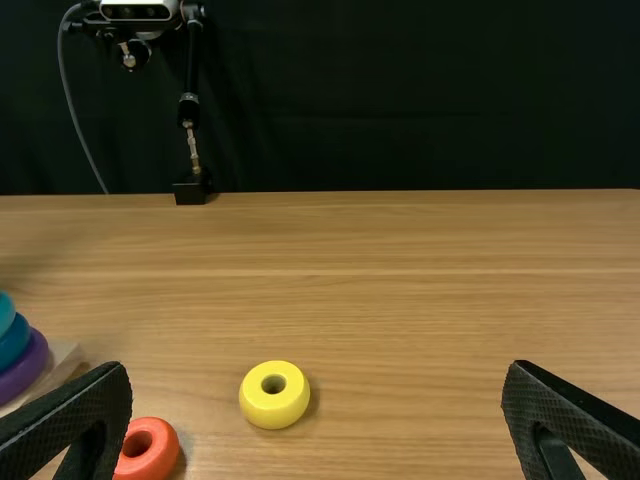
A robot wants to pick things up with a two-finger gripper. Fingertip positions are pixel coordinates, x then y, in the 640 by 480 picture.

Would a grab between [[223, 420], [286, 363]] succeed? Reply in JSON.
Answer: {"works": true}

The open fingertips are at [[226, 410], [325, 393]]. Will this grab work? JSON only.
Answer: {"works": true}

